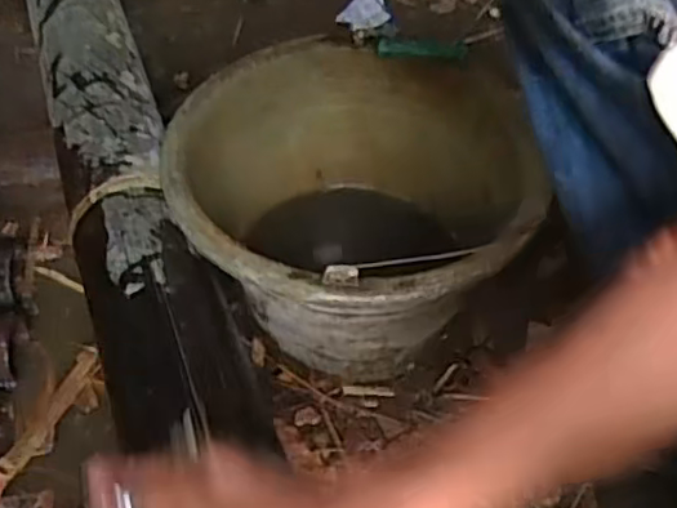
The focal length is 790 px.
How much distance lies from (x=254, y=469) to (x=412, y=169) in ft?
1.353

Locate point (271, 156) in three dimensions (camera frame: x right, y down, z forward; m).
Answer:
(-0.060, -0.087, 0.706)

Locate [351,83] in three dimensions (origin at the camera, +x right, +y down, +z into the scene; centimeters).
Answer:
(1.1, -15.0, 69.4)

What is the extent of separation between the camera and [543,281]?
712 mm

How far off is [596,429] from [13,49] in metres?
0.916

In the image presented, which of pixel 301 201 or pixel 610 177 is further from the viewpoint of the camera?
pixel 301 201

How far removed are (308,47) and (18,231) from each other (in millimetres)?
369

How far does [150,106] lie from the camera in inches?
26.47

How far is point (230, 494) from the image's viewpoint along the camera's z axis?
0.366 meters

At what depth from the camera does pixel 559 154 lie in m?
0.457

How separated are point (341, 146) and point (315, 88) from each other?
0.063 meters

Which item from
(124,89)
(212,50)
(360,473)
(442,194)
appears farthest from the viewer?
(212,50)

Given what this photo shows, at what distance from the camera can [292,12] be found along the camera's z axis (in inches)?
42.66

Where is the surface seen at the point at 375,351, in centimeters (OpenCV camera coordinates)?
(3.0, 7.8, 62.9)

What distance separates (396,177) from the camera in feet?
2.443

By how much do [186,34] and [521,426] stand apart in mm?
848

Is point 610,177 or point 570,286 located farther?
point 570,286

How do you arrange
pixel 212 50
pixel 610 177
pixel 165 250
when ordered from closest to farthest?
1. pixel 610 177
2. pixel 165 250
3. pixel 212 50

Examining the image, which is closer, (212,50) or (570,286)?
(570,286)

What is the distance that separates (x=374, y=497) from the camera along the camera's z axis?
34.6 centimetres

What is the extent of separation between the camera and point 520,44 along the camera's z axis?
0.415 m

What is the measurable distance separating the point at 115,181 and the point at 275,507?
312mm

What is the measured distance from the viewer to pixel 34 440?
0.652 m
